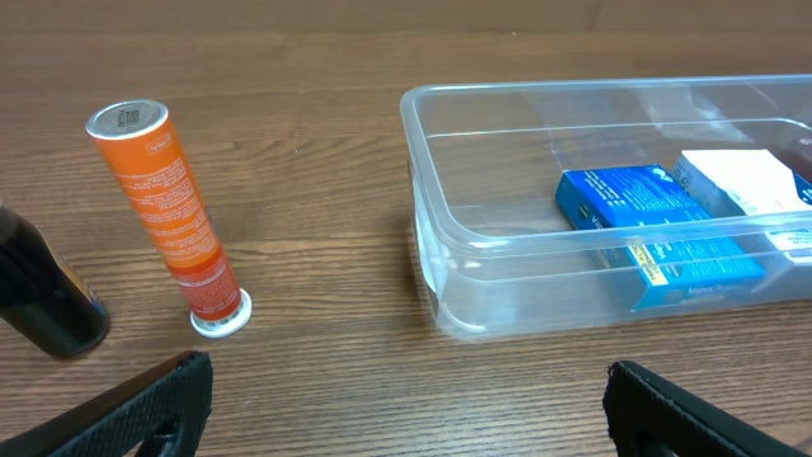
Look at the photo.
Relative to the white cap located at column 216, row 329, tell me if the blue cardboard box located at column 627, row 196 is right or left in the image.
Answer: Right.
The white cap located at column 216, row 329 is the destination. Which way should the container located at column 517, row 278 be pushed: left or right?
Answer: Left.
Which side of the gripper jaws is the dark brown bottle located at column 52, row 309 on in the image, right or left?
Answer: Left.
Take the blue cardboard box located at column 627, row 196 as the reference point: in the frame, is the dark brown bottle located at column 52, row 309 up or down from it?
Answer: Down.
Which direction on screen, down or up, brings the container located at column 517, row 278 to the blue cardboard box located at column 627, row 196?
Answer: Up.
